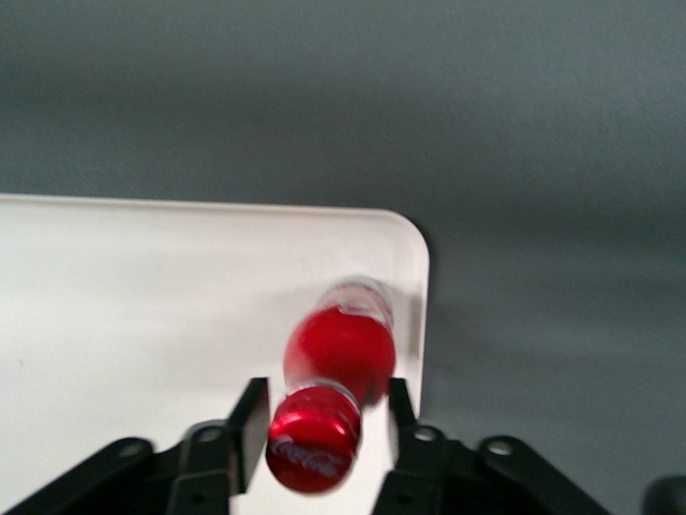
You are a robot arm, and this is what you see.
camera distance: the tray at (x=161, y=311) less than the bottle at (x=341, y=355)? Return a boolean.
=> false
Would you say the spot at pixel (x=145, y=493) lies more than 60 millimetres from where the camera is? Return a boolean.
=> true
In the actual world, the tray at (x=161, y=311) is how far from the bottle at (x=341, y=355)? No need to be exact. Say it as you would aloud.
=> one hundred eighty-four millimetres
